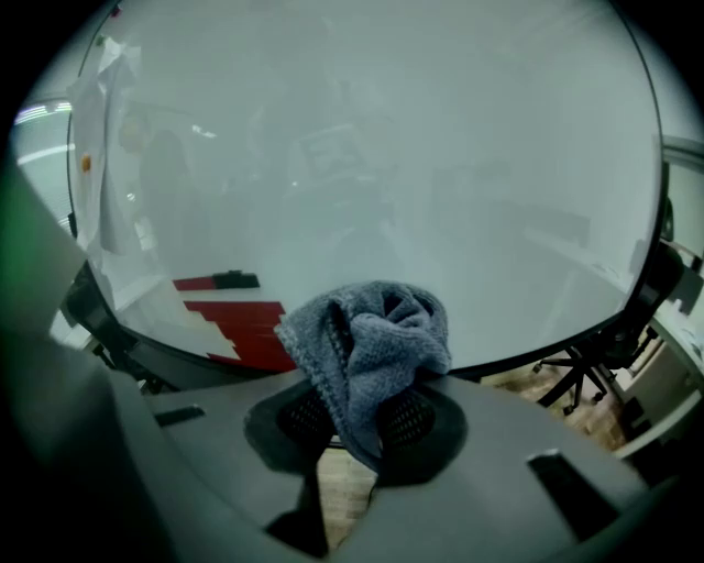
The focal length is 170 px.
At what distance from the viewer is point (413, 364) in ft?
0.228

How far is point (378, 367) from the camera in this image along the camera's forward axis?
2.70 inches

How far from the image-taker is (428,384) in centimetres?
7.2

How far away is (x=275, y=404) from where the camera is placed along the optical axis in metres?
0.052

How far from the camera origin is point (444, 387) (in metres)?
0.066

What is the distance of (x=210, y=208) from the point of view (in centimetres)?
7.3

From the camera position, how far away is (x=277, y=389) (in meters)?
0.060

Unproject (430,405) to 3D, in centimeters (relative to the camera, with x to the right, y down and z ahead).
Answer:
(3.1, 5.3, 5.8)

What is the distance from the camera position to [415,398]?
66 mm
